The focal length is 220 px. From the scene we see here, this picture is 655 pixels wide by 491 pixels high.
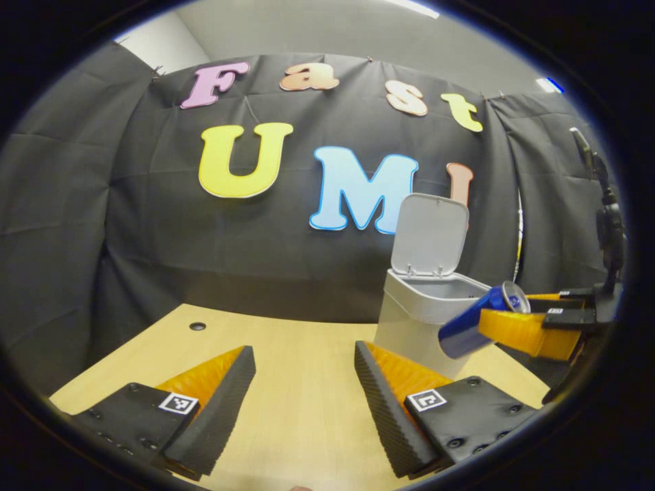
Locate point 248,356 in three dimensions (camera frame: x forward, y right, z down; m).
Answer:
(0.118, -0.050, 0.083)

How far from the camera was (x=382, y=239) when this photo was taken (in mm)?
737

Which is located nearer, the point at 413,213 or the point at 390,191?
the point at 413,213

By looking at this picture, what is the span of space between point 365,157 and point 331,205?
0.236 m

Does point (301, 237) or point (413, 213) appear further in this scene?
point (301, 237)

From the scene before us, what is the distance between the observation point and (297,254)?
2.326 ft

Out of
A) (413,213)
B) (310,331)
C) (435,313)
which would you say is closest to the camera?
(435,313)

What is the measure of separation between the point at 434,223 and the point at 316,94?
678 millimetres

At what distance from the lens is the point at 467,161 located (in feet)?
2.353

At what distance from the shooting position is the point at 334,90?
65.1 cm

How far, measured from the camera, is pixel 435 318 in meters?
0.309

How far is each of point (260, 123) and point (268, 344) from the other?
832 mm

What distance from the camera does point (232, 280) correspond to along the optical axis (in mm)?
688

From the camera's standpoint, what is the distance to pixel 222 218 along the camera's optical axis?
2.153 ft

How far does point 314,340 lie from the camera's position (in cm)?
62.4

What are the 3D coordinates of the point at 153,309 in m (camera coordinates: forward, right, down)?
(0.646, -0.705, 0.298)

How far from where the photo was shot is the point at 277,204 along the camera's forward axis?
26.75 inches

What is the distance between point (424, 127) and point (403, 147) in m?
0.179

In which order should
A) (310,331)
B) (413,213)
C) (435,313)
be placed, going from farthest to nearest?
(310,331)
(413,213)
(435,313)

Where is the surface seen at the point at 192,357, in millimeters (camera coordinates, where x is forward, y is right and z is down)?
(419, -346, 338)

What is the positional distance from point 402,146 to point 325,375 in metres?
0.870

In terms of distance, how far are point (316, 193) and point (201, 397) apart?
2.258ft
